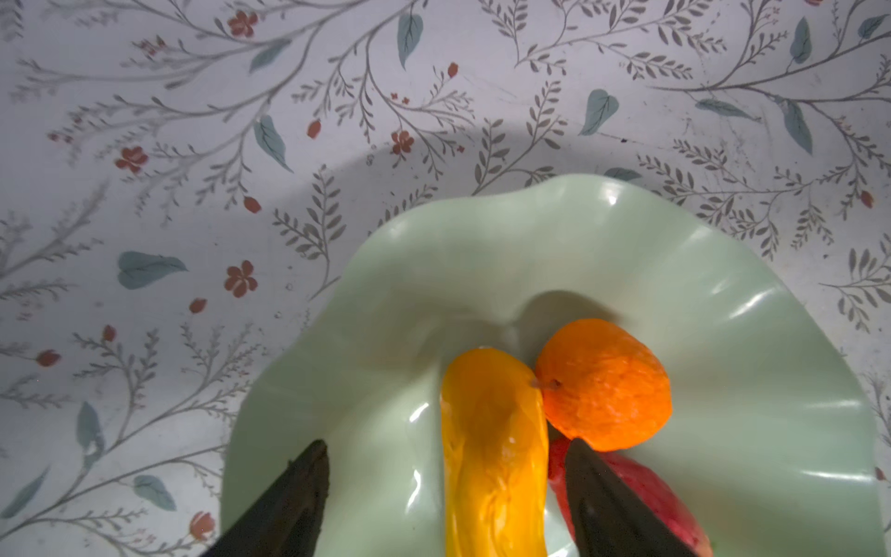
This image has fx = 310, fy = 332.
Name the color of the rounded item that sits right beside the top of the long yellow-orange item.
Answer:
The rounded item next to it is orange.
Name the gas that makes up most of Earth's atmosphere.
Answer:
Nitrogen makes up most of Earth's atmosphere.
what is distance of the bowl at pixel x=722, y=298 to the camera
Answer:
125 mm
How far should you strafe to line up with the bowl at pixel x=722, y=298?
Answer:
right 112 mm
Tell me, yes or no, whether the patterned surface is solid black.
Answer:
No, it is a pale surface with a pattern of leaves and flowers.
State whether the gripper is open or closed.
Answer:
The gripper is open.
